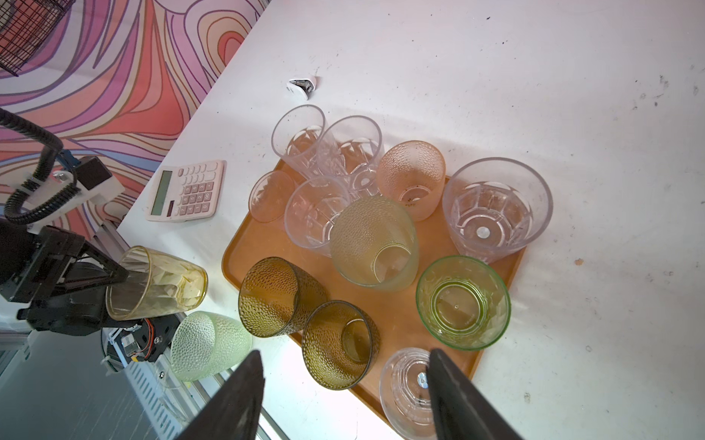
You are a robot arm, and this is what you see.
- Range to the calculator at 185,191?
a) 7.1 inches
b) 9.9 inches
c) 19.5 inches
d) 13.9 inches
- c)
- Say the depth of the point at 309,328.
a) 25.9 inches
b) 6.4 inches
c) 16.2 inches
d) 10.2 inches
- d)
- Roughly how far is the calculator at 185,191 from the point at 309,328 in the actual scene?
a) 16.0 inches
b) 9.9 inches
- a)
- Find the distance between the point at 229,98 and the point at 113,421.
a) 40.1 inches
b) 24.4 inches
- b)
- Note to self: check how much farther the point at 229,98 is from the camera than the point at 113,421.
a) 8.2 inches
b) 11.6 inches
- a)
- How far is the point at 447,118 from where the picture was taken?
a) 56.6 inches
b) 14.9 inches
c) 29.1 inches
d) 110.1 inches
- b)
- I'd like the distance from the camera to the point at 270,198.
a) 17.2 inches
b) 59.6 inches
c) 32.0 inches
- a)
